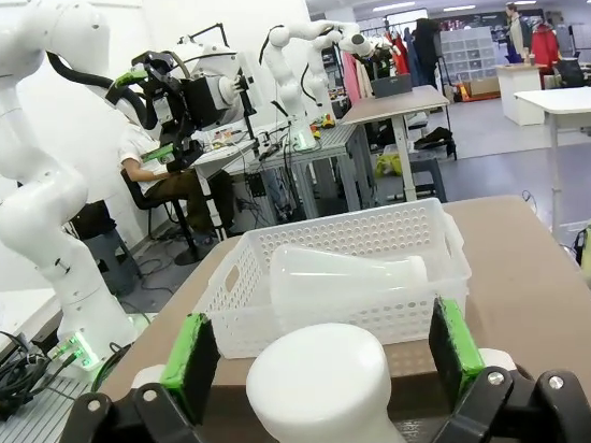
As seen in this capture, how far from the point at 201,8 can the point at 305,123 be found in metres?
2.357

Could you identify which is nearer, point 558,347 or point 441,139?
point 558,347

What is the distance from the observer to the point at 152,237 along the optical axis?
12.095 feet

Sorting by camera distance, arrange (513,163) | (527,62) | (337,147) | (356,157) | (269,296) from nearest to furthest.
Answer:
(269,296) < (337,147) < (356,157) < (513,163) < (527,62)

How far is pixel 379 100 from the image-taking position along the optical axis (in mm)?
2455

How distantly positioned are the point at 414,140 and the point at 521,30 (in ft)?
10.104

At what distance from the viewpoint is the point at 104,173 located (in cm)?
328.0

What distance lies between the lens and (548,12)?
4743 mm

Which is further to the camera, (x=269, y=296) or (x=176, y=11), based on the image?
(x=176, y=11)

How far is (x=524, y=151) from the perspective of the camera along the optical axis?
3.487 m

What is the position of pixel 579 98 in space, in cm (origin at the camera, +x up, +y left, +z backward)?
(53.6, -121.2, -129.9)

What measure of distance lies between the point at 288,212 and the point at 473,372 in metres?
2.506

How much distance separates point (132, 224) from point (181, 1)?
2.327 m

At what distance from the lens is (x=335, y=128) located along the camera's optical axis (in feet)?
8.046

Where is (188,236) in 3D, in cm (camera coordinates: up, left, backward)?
(-11.6, 86.4, -307.1)

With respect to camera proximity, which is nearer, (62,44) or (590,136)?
(62,44)

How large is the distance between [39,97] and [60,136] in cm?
38.8

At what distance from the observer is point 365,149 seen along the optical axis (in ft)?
8.888

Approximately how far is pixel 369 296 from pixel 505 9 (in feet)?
22.016

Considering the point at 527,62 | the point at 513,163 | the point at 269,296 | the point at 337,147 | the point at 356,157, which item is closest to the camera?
the point at 269,296

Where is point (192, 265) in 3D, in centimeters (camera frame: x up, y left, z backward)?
(-33.9, 80.7, -298.0)

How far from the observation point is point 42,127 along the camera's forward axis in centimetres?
261.6

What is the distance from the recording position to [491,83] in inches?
225.95
